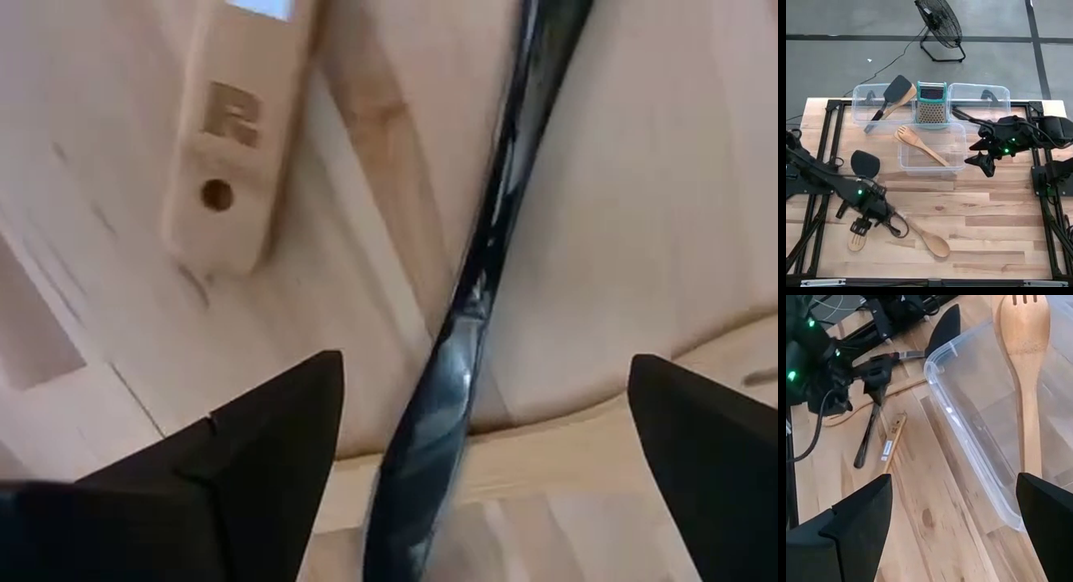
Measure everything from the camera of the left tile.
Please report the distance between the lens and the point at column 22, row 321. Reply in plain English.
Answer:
I'd say 14.4 centimetres.
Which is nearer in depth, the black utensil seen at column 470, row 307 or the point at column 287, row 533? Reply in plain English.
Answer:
The point at column 287, row 533 is closer to the camera.
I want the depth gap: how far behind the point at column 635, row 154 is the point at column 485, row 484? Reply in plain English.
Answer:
Looks like 2.6 centimetres.
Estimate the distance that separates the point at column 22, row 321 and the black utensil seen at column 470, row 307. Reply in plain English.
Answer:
Somewhere around 11.6 centimetres.
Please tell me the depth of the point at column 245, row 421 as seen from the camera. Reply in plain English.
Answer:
Approximately 7.7 centimetres.
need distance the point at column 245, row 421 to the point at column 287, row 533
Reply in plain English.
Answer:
~2.0 centimetres
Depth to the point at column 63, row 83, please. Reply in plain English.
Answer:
12.7 centimetres or so.
